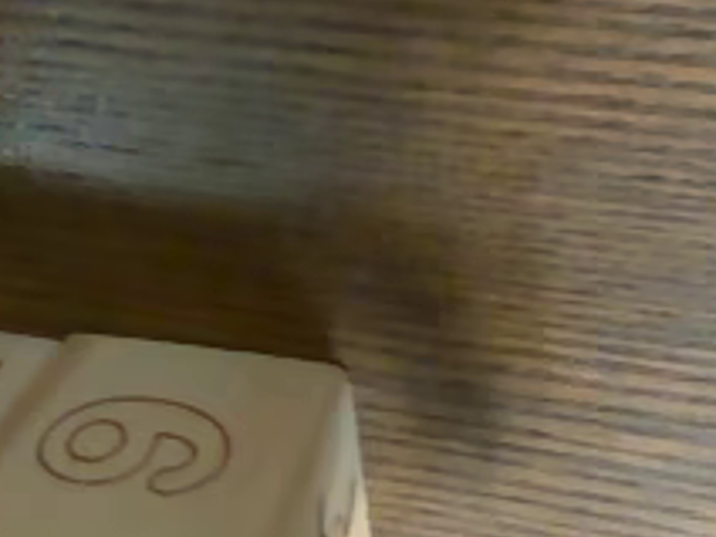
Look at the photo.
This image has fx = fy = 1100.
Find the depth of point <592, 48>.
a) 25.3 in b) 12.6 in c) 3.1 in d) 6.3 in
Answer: c) 3.1 in
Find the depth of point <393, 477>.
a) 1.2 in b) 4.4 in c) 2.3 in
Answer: b) 4.4 in
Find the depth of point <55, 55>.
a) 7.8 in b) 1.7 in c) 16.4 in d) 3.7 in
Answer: d) 3.7 in
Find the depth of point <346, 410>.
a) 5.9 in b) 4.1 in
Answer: b) 4.1 in
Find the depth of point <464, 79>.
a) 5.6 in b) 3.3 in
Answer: b) 3.3 in
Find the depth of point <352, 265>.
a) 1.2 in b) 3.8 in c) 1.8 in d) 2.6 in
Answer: b) 3.8 in
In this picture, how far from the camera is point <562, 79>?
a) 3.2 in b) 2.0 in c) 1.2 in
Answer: a) 3.2 in
